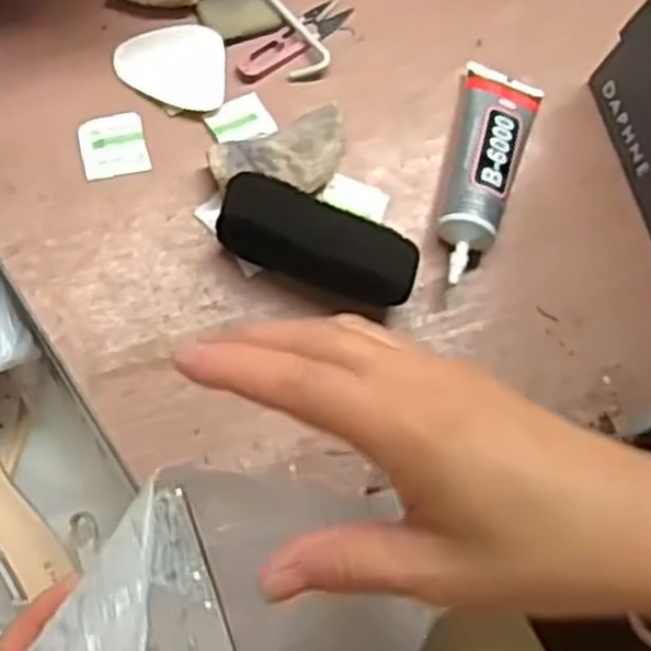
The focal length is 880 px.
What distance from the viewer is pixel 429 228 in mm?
615

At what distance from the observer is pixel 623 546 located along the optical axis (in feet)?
0.886

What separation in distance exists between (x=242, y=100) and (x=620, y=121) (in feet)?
0.866

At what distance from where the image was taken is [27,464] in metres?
0.495

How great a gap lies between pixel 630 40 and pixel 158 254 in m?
0.345

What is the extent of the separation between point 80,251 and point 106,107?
4.33 inches

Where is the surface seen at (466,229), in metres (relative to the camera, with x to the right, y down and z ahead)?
(0.088, -0.064, 0.591)

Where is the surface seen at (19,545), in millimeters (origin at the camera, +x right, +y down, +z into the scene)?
(-162, 115, 456)

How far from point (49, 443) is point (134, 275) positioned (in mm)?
127

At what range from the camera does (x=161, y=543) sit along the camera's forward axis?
0.295m

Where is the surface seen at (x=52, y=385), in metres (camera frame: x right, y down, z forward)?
(-0.161, 0.035, 0.502)

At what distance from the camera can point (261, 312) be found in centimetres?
57.6

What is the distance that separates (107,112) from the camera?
1.957ft

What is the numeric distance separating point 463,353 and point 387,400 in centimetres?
33.1

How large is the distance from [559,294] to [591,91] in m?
0.162

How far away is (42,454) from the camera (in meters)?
0.497

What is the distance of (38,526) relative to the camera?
1.548 ft

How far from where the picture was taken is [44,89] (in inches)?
23.49
